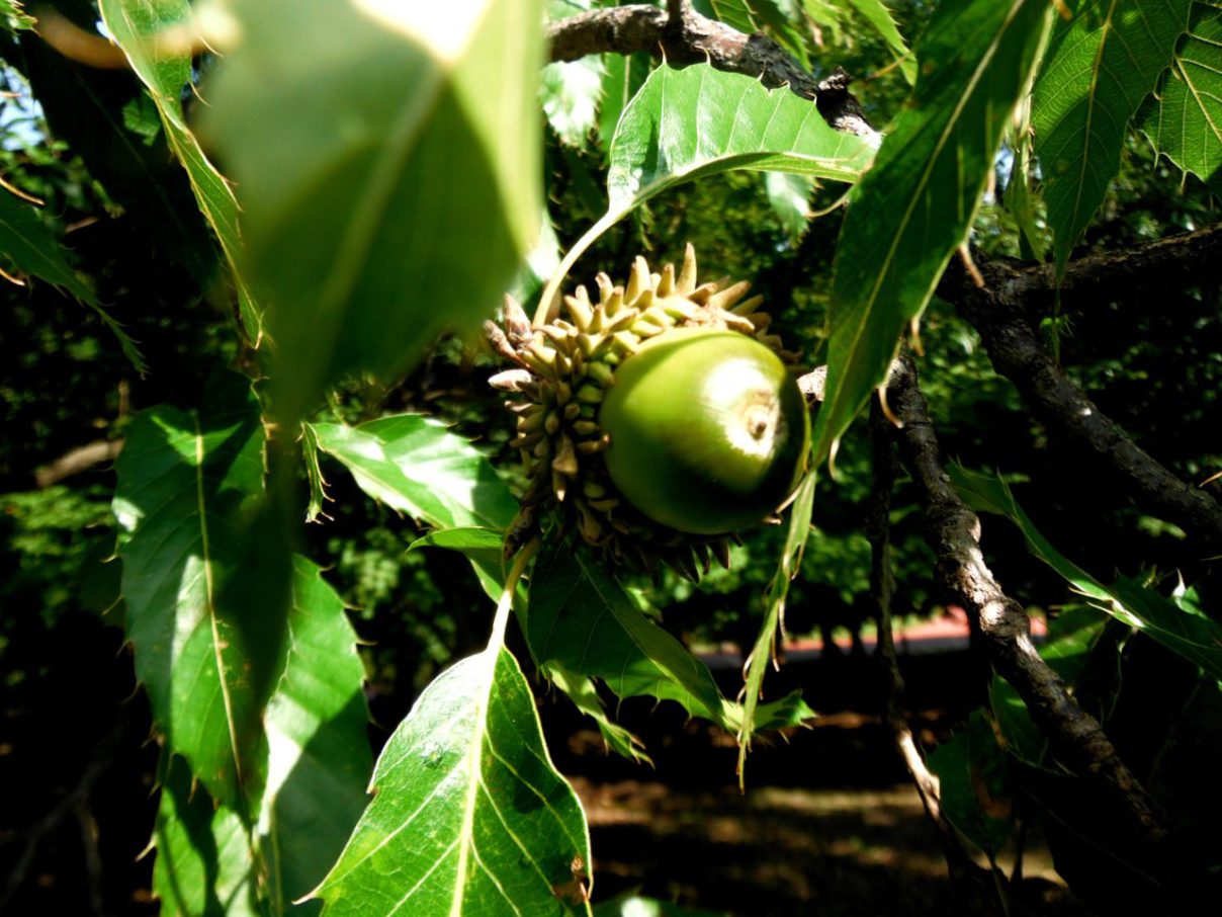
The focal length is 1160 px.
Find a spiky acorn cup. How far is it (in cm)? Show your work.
Location: (586, 438)
Edge pixels: (507, 299), (762, 518)
Apparent size = √((762 - 507)² + (518 - 299)²) = 336 px
True size ≈ 3.7 cm
Depth = focal length × true size / apparent size = 1160 × 3.7 / 336 = 12.8 cm
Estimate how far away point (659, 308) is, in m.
0.130
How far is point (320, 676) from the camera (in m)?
0.186
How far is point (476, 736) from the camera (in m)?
0.141
